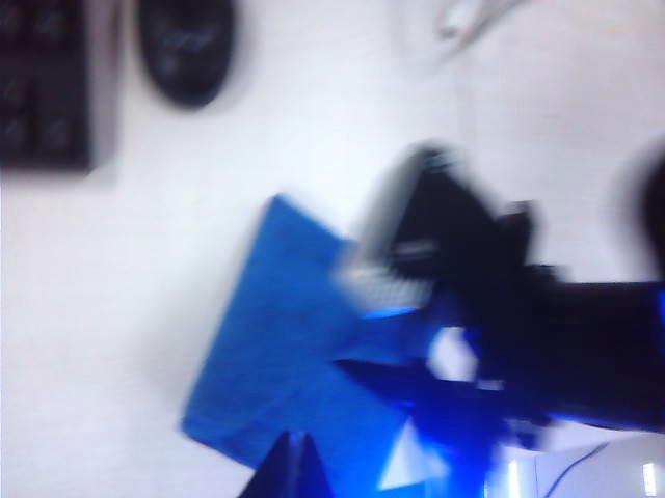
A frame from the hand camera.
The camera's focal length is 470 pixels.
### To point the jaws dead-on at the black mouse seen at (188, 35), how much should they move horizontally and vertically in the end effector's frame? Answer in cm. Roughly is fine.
left 8; up 5

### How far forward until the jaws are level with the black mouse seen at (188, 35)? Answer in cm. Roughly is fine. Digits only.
24

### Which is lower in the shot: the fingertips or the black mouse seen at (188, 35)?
the fingertips

